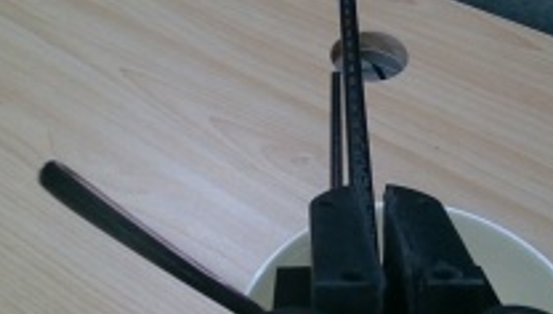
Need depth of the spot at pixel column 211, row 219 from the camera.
29.8 cm

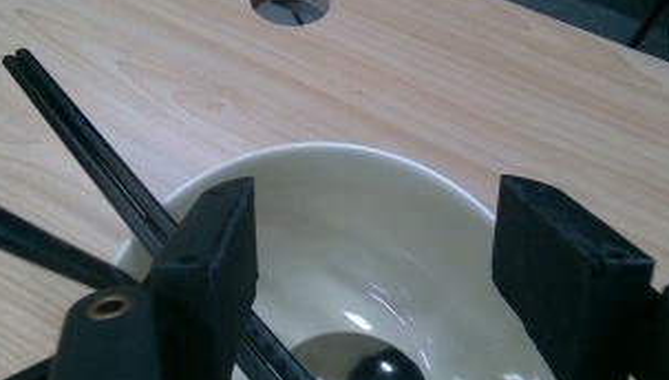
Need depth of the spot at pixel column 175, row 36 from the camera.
27.1 cm

